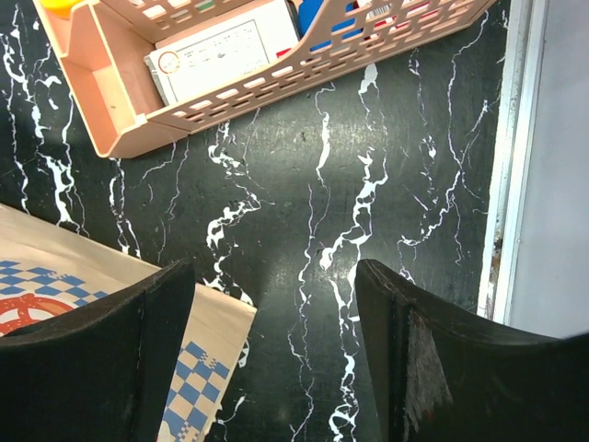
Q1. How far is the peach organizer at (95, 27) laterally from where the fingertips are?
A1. Left by 13cm.

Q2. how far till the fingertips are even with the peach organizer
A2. 19cm.

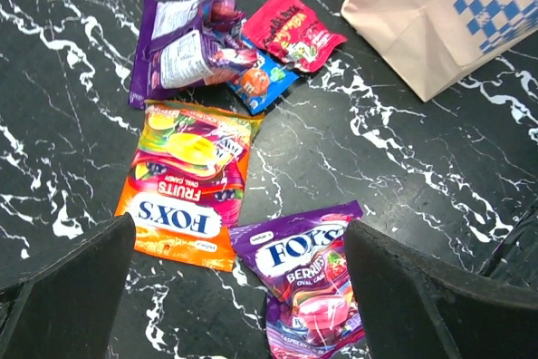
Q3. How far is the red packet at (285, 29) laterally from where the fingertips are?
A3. Right by 5cm.

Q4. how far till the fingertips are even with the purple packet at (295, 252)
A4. 8cm.

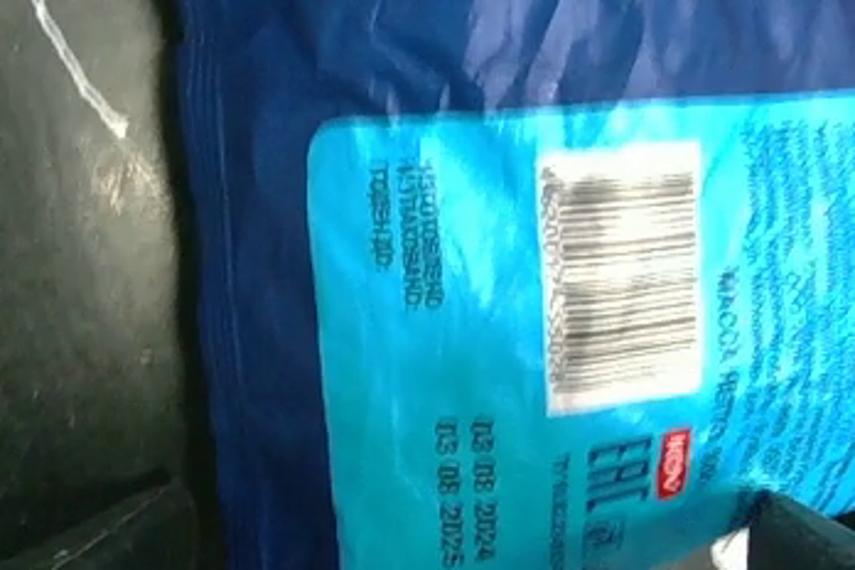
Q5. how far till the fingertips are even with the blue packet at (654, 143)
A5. 2cm.

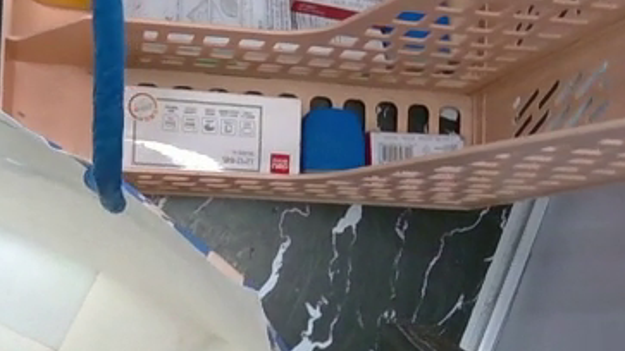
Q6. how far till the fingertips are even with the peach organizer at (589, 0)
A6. 21cm.

